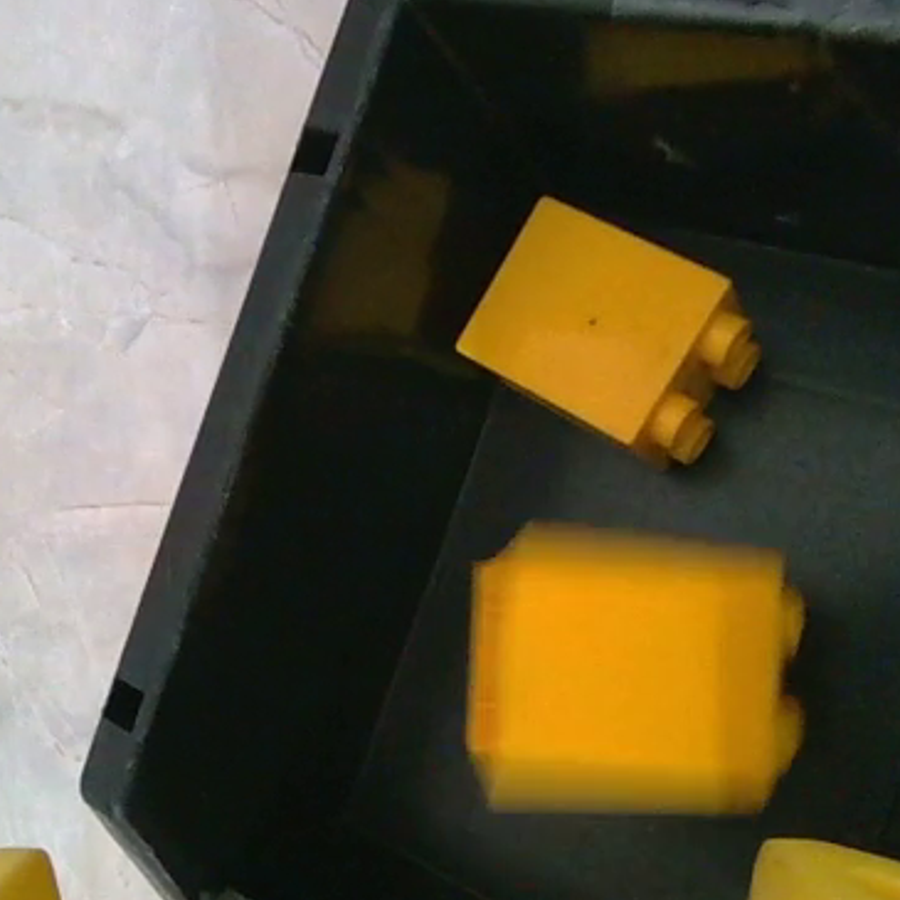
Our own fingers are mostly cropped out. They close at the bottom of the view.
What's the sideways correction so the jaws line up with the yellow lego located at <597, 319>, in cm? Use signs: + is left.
-3.5
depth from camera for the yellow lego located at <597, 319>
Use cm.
16.8
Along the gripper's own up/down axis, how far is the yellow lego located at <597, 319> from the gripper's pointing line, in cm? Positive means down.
-3.1
